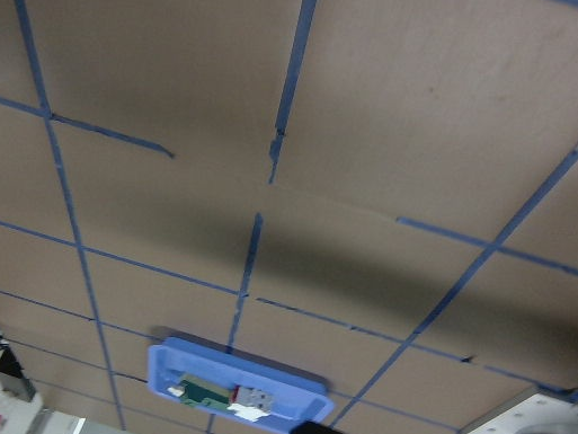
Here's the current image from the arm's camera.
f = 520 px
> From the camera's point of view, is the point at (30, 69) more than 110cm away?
nope
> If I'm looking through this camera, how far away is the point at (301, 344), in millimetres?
roughly 810mm
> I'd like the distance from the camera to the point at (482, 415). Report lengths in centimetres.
roughly 85.7cm
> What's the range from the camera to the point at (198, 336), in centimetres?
roughly 86.9cm
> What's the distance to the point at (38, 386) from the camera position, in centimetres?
roughly 131.9cm
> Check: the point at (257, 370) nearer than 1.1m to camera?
yep
